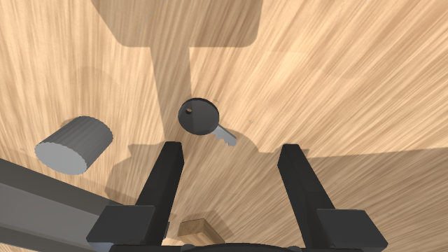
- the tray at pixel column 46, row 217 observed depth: 18 cm
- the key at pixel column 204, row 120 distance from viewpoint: 10 cm
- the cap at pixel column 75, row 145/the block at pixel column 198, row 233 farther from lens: the block
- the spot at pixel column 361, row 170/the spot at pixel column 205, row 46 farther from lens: the spot at pixel column 361, row 170
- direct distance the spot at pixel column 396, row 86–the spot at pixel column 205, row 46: 11 cm
